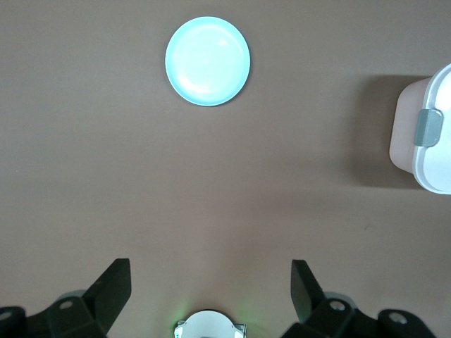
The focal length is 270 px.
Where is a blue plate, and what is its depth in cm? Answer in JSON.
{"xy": [207, 52], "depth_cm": 59.9}
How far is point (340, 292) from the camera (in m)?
0.71
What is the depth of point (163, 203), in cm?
67.9
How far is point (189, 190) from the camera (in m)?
0.67
